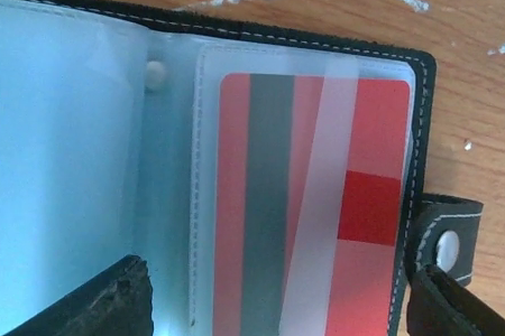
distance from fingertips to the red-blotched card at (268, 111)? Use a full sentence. Measured at the fingertips, my distance to the red-blotched card at (268, 111) is 37 millimeters.
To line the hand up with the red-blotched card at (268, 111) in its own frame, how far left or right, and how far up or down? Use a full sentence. The in-plane displacement from the gripper axis to the red-blotched card at (268, 111) amounts to 4 millimeters to the left and 33 millimeters up.
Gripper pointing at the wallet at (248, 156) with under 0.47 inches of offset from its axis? No
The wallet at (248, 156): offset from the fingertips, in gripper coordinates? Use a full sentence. The hand-frame displacement from the fingertips to the wallet at (248, 156) is 8 millimeters to the left, 24 millimeters up and 12 millimeters forward.
